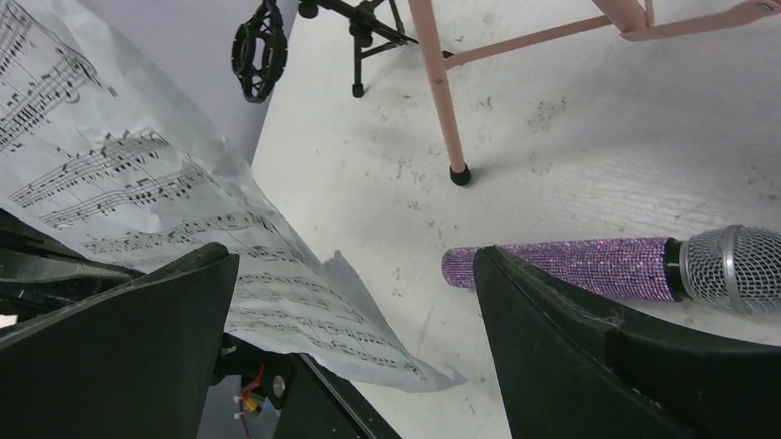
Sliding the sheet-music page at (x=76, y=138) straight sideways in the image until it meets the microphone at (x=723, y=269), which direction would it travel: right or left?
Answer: Right.
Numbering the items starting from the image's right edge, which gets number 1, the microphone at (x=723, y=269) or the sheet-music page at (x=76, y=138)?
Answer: The microphone.
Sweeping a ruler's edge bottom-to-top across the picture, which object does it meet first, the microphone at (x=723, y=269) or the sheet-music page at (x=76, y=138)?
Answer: The microphone.
